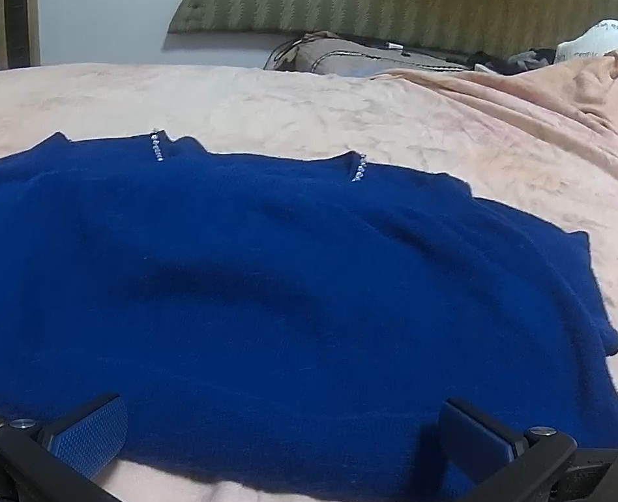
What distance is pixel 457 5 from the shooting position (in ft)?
4.62

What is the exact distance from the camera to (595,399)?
7.09 inches

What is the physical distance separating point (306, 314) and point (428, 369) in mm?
58

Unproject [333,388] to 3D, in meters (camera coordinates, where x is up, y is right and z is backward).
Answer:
(-0.053, 0.010, -0.184)

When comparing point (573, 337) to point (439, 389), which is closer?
point (439, 389)

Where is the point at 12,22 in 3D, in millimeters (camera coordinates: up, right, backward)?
(634, -785, -1031)

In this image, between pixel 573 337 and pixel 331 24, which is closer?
pixel 573 337

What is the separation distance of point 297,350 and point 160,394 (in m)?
0.06

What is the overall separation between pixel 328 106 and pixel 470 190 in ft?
0.85

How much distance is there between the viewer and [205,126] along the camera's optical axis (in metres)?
0.46

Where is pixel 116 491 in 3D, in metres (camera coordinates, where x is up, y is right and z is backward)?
(-0.080, -0.064, -0.140)

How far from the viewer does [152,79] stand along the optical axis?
0.62 metres

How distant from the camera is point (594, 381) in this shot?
187 millimetres

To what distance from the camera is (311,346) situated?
20.3 centimetres

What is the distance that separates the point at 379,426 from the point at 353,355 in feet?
0.14

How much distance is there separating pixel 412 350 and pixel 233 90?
0.47 metres

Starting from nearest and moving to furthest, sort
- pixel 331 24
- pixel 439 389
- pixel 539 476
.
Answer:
1. pixel 539 476
2. pixel 439 389
3. pixel 331 24

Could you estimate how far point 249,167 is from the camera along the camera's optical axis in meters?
0.36

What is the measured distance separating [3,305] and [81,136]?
0.27 metres

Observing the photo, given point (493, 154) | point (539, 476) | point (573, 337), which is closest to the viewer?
point (539, 476)

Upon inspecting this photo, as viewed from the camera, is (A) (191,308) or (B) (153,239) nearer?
(A) (191,308)

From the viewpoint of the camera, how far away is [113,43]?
4.404 ft

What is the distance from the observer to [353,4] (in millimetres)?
1374
